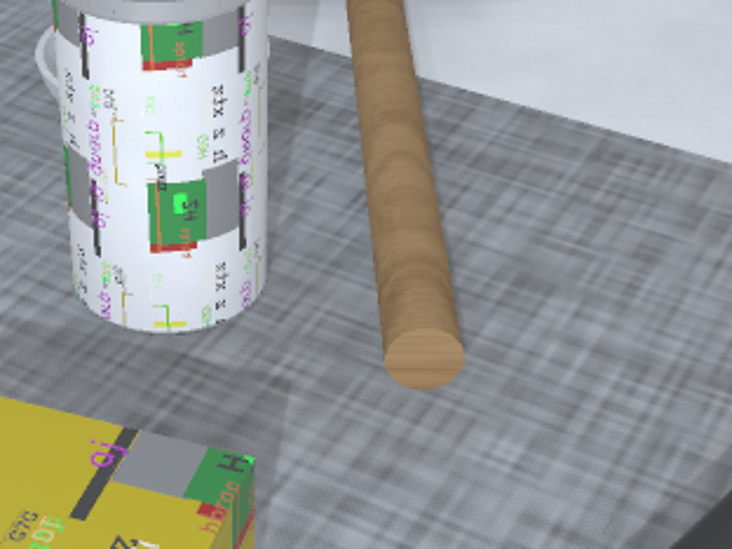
how far behind the can at [165, 123], depth-wise, is the hammer at [392, 120] in m? No need to be exact.
Answer:
The offset in depth of the hammer at [392, 120] relative to the can at [165, 123] is 0.12 m.
How far is pixel [418, 48] located from the hammer at [392, 120] in m? No need to be exact.
Answer:
The Euclidean distance from pixel [418, 48] to the hammer at [392, 120] measures 0.11 m.
How far back from the lens is pixel [97, 390] in m? No need to be exact.
Answer:
Pixel [97, 390] appears at a camera distance of 0.50 m.
So how far is the can at [165, 123] from pixel [76, 146] in m? No need to be exact.
Answer:
Measured in 3D, the distance from the can at [165, 123] to pixel [76, 146] is 0.04 m.
Please tell me the depth of pixel [76, 146] as seen from the camera. (in m) No need to be exact.
Answer:
From where the picture was taken, pixel [76, 146] is about 0.49 m away.
